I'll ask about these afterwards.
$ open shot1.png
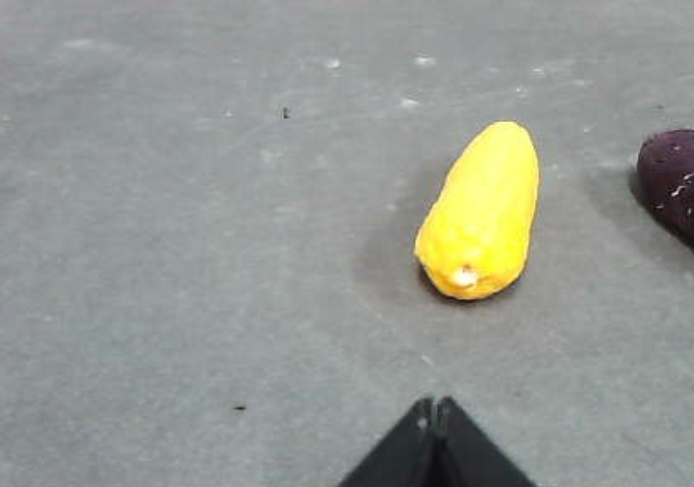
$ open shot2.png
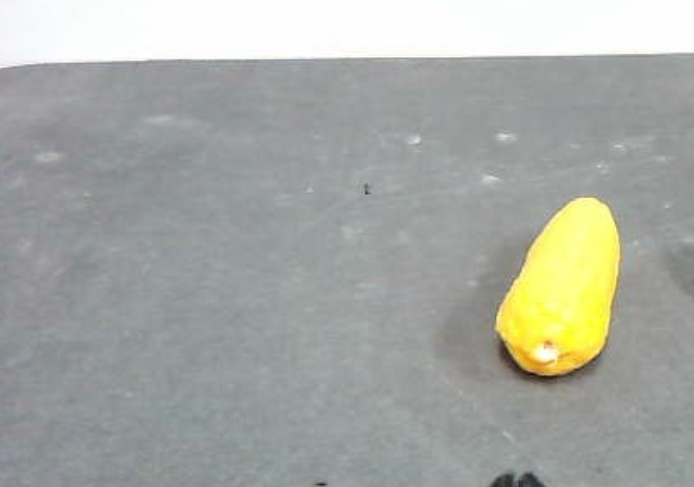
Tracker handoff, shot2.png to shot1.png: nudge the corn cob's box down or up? up
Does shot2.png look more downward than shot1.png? no
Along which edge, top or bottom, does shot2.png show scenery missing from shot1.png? top
